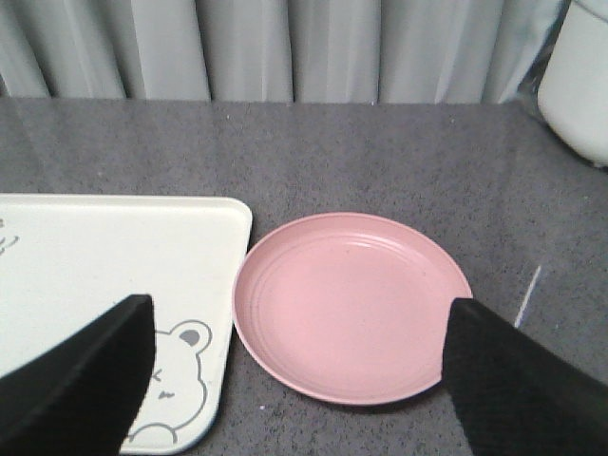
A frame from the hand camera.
- claw tip to the tray at (123, 256) distance (centimeters): 37.9
- the pink plate at (351, 308) distance along gripper axis (centimeters): 24.9
